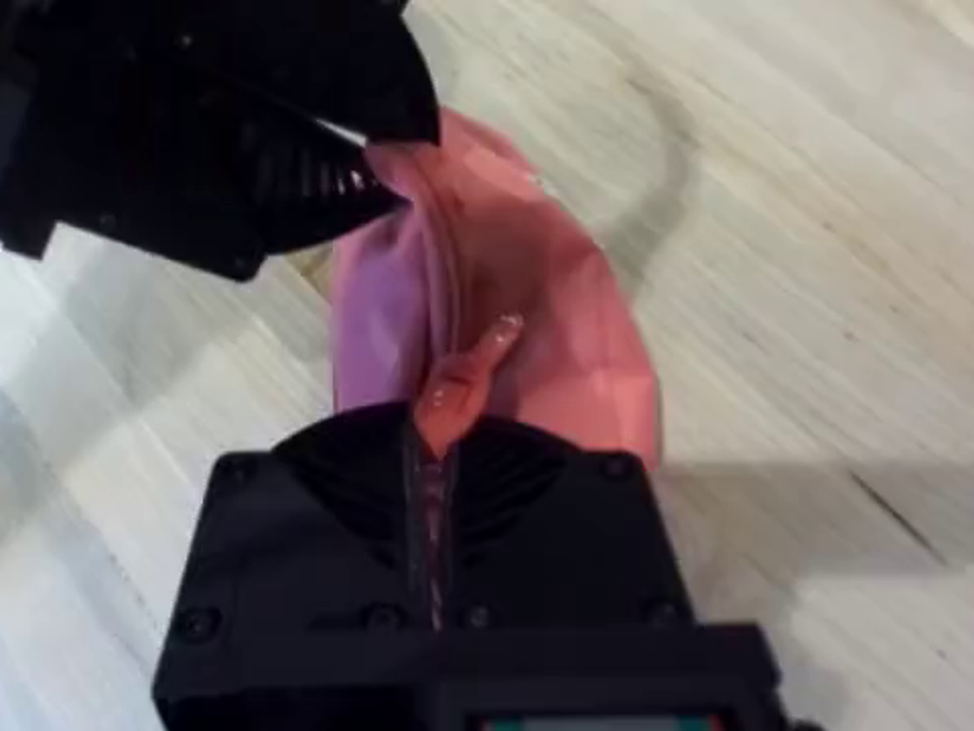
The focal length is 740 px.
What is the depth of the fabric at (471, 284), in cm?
22.8
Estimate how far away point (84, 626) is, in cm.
30.6
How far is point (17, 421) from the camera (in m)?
0.33
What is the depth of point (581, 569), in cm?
13.2
